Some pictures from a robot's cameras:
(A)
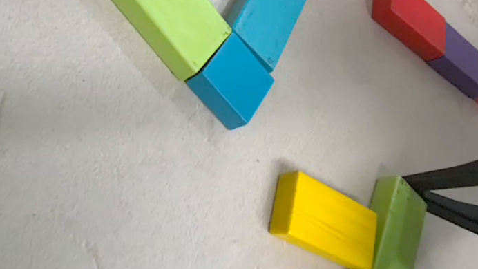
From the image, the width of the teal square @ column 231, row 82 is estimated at 3.1cm.
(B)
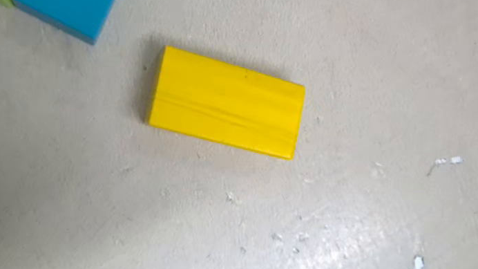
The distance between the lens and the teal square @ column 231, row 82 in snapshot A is 20.2cm.
